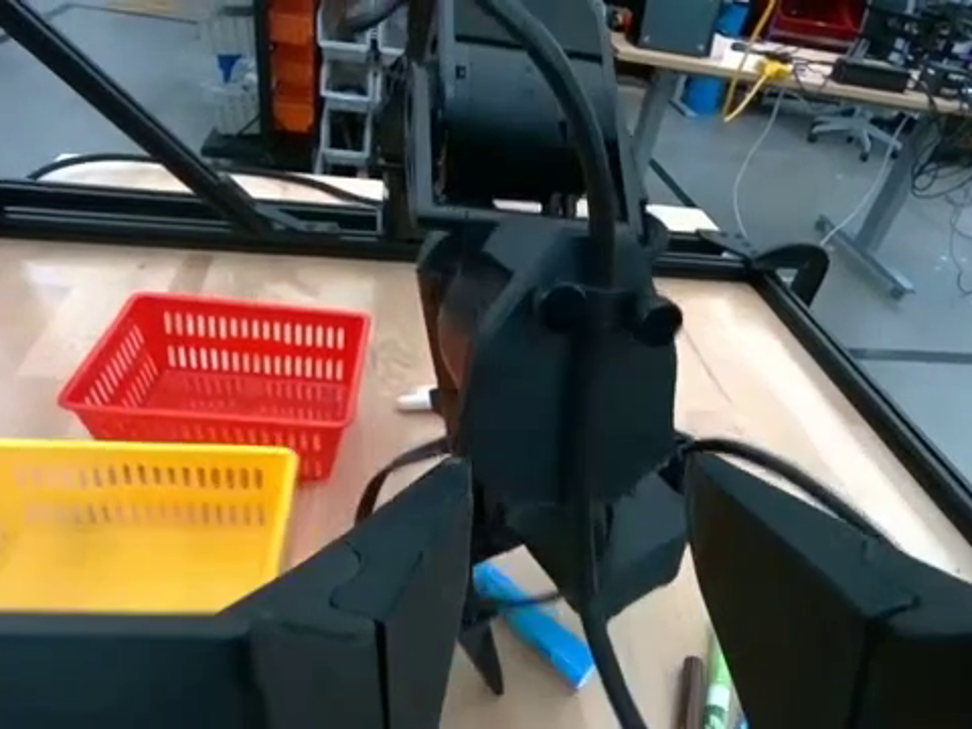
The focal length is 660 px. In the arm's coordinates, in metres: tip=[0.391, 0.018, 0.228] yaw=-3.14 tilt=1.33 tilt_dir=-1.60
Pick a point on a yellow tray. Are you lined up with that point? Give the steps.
Yellow tray: at (57, 525)
Going straight down, the gripper lands: below the image
Gap right in the image ≈ -0.222 m
Gap up in the image ≈ 0.150 m
Image right, in the arm's axes = (cos(yaw), sin(yaw)) = (cos(-3.14), sin(-3.14)) = (-1.000, -0.002)
Image up, in the arm's axes = (-sin(yaw), cos(yaw)) = (0.002, -1.000)
Move = gap right × image right + gap up × image up = -0.222 × (-1.000, -0.002) + 0.150 × (0.002, -1.000) = (0.222, -0.150) m
New position = tip + move = (0.391, 0.018) + (0.222, -0.150) = (0.613, -0.132) m
Length of the move = √(0.222² + (-0.150)²) = 0.268 m
Lined up (within 0.02 m)? 0.268 ≥ 0.02, so no
